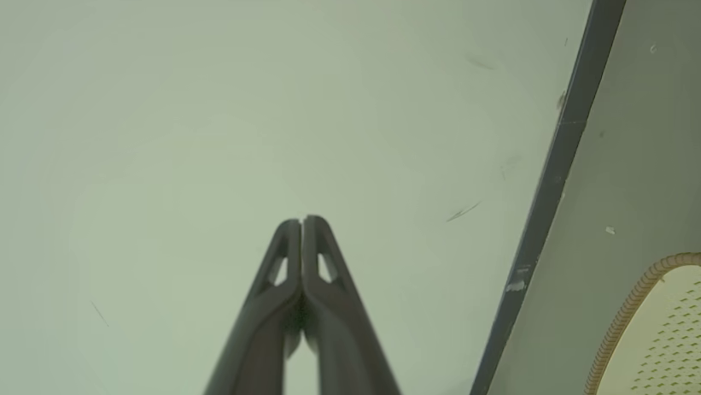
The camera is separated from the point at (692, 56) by 20 inches.
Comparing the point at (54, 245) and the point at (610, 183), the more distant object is the point at (610, 183).
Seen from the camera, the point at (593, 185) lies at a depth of 26 inches.
